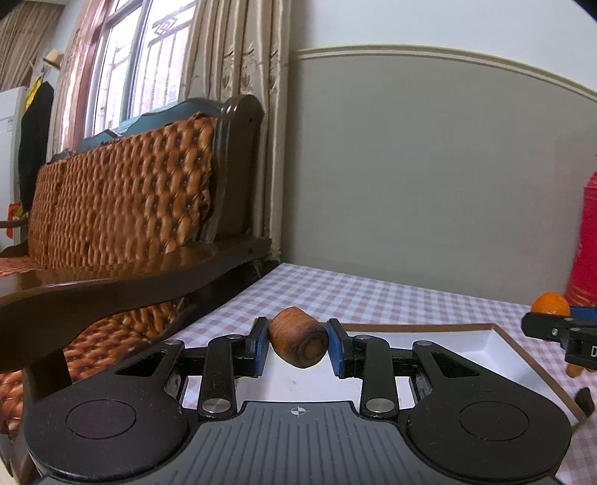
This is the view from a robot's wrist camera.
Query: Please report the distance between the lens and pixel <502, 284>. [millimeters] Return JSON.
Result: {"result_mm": 512}
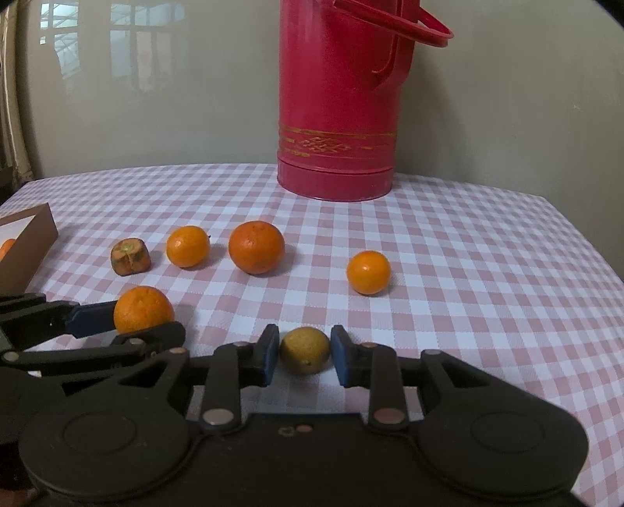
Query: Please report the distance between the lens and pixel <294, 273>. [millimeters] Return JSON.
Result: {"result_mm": 219}
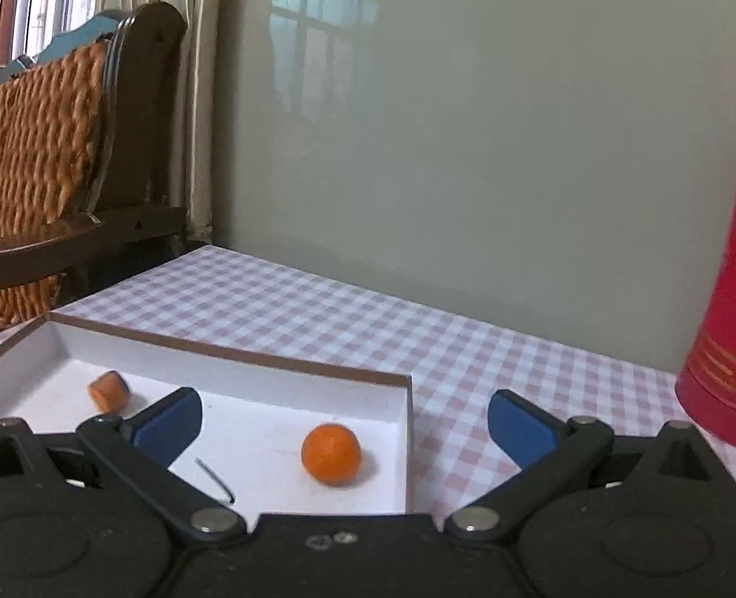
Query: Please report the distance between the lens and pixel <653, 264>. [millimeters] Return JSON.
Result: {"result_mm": 433}
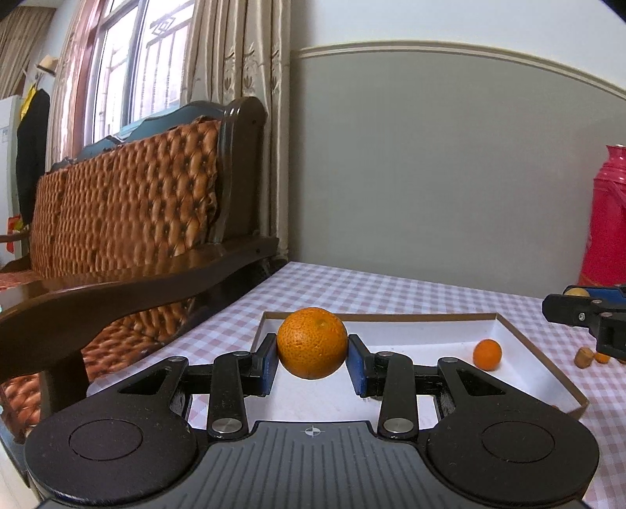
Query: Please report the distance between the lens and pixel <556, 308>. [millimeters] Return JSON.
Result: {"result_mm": 138}
